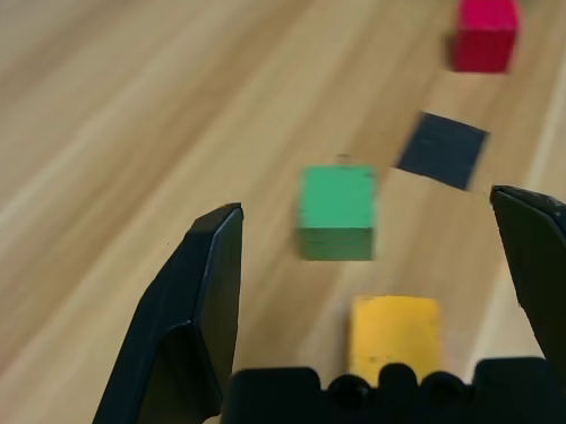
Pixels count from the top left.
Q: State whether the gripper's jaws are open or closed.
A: Open, spread apart
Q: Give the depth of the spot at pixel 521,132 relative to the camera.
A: Roughly 11.3 inches from the viewpoint.
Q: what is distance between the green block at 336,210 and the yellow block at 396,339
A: roughly 2.9 inches
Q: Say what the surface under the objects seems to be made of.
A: It seems to be made of light-coloured wood, or something with a wood-grain finish.
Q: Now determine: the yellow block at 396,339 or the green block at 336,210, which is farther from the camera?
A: The green block is deeper.
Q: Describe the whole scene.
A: A dark gripper is held over a light wood-grain surface with its two jaws spread apart. Green, yellow and pinkish-red blocks sit on the surface, along with a flat dark square. The image is somewhat blurry.
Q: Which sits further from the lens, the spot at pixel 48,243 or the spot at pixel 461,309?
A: I think the spot at pixel 48,243.
